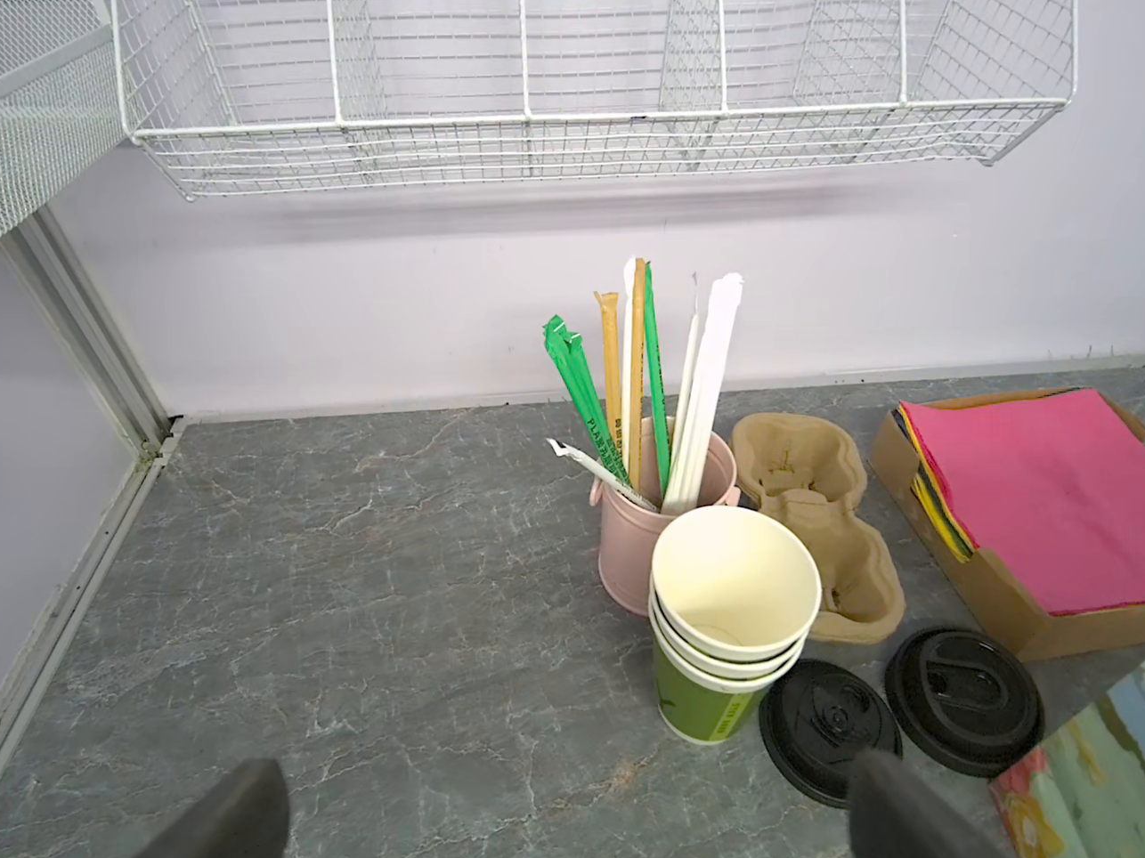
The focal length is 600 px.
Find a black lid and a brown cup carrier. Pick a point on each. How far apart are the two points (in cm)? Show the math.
Black lid: at (825, 716), depth: about 39.6 cm
Brown cup carrier: at (796, 456), depth: about 55.2 cm
Offset in the image plane: about 16.5 cm
Depth offset = 55.2 - 39.6 = 15.6 cm
Total distance = sqrt(offset in the image plane^2 + depth offset^2) = sqrt(16.5^2 + 15.6^2) = 22.7 cm
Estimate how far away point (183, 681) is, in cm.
44.5
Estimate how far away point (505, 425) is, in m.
0.628
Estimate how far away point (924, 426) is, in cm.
52.0
